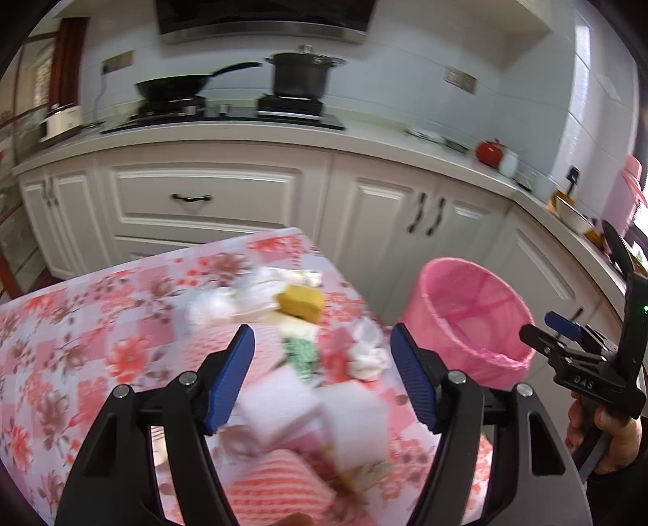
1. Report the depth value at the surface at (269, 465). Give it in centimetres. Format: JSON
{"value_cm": 14.2}
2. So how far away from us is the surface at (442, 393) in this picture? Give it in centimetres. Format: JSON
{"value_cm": 7.0}
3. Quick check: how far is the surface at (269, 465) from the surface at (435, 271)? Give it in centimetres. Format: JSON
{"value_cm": 38.5}
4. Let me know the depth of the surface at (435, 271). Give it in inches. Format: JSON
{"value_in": 16.1}
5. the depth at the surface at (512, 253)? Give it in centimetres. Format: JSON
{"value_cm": 62.5}
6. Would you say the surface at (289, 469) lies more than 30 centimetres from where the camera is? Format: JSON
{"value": false}
